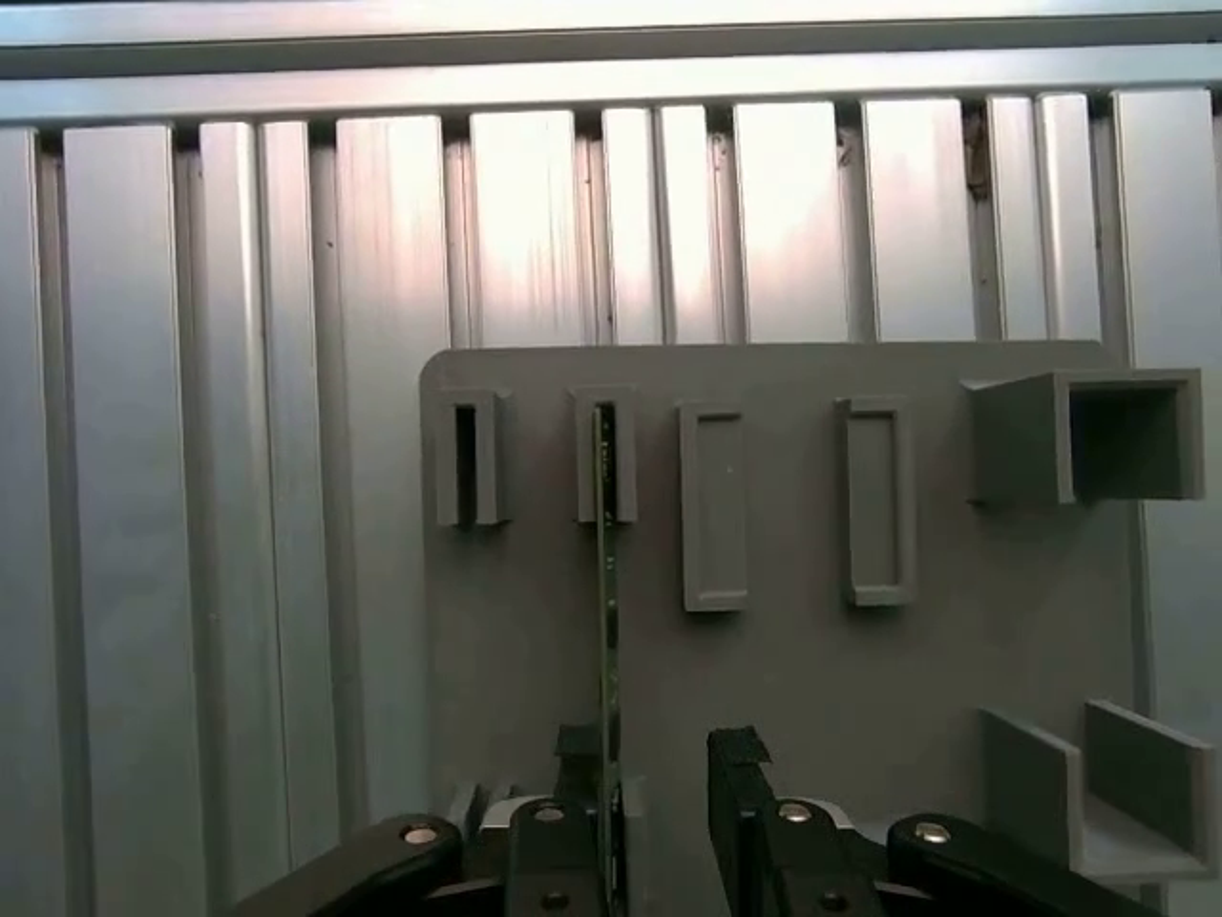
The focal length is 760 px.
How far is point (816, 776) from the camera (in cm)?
21.8
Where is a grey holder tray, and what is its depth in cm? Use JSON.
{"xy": [875, 535], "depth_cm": 21.1}
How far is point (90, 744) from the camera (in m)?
0.216
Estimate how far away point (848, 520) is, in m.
0.213
